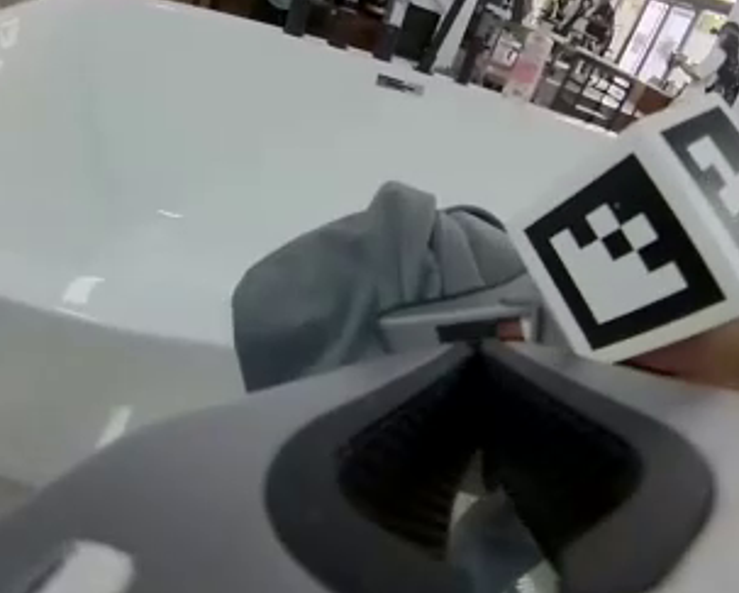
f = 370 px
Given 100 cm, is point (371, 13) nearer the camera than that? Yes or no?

no

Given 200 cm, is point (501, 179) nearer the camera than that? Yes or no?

yes

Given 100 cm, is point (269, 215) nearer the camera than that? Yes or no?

yes

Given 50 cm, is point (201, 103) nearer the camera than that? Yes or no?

no

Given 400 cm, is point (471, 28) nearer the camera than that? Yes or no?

yes

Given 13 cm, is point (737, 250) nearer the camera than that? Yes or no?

yes

